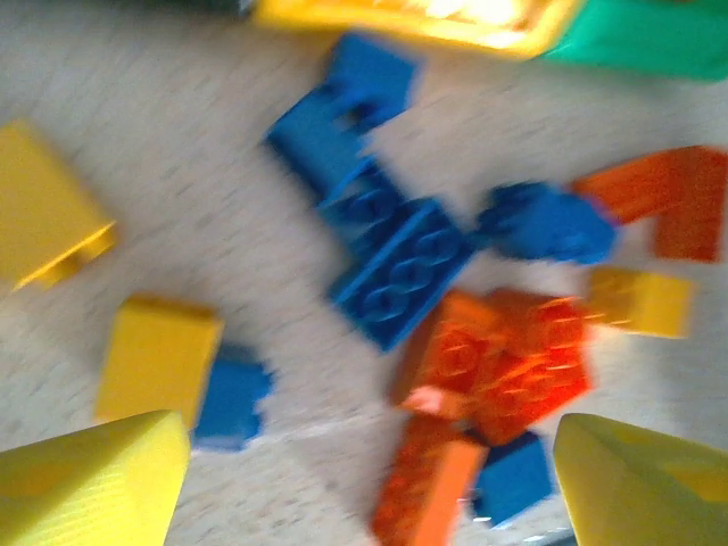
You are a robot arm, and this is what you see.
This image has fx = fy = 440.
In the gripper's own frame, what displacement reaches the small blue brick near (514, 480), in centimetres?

right: 6.7 cm; down: 10.5 cm; forward: 7.1 cm

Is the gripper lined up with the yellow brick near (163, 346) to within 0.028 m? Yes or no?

no

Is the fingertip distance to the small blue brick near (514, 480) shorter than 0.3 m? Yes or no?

yes

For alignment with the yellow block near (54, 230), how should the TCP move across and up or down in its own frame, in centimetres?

left: 9.5 cm; up: 2.4 cm

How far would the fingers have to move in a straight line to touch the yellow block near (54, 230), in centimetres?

approx. 11.1 cm

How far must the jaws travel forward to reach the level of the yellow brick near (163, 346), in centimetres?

approx. 5.0 cm

